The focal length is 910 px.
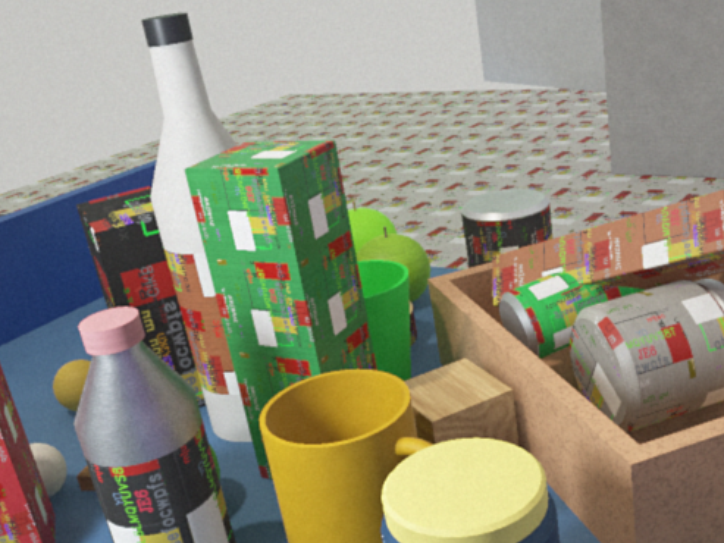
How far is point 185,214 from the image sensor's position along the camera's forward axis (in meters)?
0.613

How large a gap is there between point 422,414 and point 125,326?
18.9 cm

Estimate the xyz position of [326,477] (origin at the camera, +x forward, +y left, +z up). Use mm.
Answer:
(482, 19, -110)

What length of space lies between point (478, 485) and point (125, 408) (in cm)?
18.4

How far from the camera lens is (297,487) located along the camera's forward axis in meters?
0.493

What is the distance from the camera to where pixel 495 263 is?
68.4cm

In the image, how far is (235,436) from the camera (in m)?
0.675

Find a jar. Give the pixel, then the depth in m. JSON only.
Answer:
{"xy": [663, 351], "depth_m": 0.551}

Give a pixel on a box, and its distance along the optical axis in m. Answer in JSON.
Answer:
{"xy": [281, 267], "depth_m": 0.538}

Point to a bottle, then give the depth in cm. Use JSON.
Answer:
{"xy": [153, 473], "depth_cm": 47.2}

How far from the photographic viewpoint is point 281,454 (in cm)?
49.0

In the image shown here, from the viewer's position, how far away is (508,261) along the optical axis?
67.5cm

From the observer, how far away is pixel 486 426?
0.560 m

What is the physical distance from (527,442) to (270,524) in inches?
6.75

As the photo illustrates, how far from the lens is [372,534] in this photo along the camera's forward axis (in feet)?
1.628

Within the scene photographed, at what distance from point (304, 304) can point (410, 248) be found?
30.8 centimetres

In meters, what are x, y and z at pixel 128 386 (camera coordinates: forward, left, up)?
(0.467, 0.118, -0.059)
